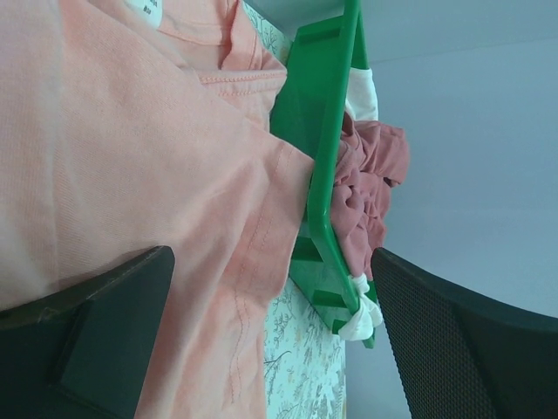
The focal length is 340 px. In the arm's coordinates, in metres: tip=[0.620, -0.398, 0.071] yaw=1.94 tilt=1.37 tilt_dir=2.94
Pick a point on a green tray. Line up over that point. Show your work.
Green tray: at (328, 47)
Where the gripper would land: (192, 252)
Error right in the image ~ 0.136 m
Error up in the image ~ 0.171 m
Image right, in the arm's axes = (cos(yaw), sin(yaw)) = (cos(1.94), sin(1.94)) = (-0.361, 0.933)
Image up, in the arm's axes = (-sin(yaw), cos(yaw)) = (-0.933, -0.361)
Move = error right * image right + error up * image up = 0.136 * (-0.361, 0.933) + 0.171 * (-0.933, -0.361) = (-0.209, 0.065) m
Target = tip + move = (0.620, -0.398) + (-0.209, 0.065) = (0.411, -0.333) m
Distance to move = sqrt((-0.209)**2 + 0.065**2) = 0.219 m
Lined up to begin with (within 0.02 m)? 0.219 >= 0.02, so no
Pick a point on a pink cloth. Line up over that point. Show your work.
Pink cloth: at (370, 185)
Where the gripper would land: (192, 252)
Error right in the image ~ 0.250 m
Error up in the image ~ 0.069 m
Image right, in the arm's axes = (cos(yaw), sin(yaw)) = (cos(1.94), sin(1.94)) = (-0.361, 0.933)
Image up, in the arm's axes = (-sin(yaw), cos(yaw)) = (-0.933, -0.361)
Move = error right * image right + error up * image up = 0.250 * (-0.361, 0.933) + 0.069 * (-0.933, -0.361) = (-0.155, 0.208) m
Target = tip + move = (0.620, -0.398) + (-0.155, 0.208) = (0.465, -0.190) m
Distance to move = sqrt((-0.155)**2 + 0.208**2) = 0.259 m
Lined up to begin with (within 0.02 m)? 0.259 >= 0.02, so no
